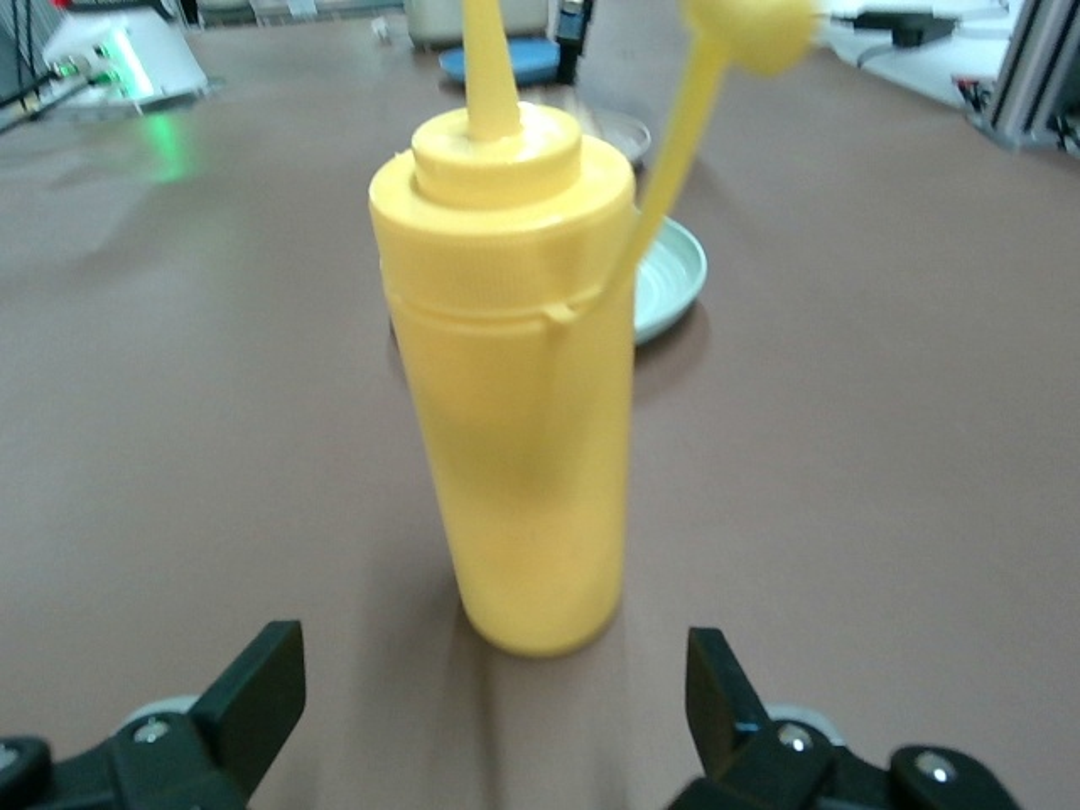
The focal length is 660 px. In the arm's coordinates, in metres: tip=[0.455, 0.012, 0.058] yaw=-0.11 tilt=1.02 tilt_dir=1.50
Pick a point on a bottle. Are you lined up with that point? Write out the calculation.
Bottle: at (515, 387)
Where the gripper would land if it went straight down: (525, 763)
Offset right in the picture ≈ 0.009 m
Offset up in the picture ≈ 0.030 m
Picture right, in the arm's axes = (cos(yaw), sin(yaw)) = (cos(-0.11), sin(-0.11)) = (0.994, -0.110)
Picture up, in the arm's axes = (-sin(yaw), cos(yaw)) = (0.110, 0.994)
Move = offset right × picture right + offset up × picture up = 0.009 × (0.994, -0.110) + 0.030 × (0.110, 0.994) = (0.012, 0.029) m
New position = tip + move = (0.455, 0.012) + (0.012, 0.029) = (0.467, 0.041) m
Distance to move = √(0.012² + 0.029²) = 0.031 m
Lined up (within 0.02 m)? 0.031 ≥ 0.02, so no
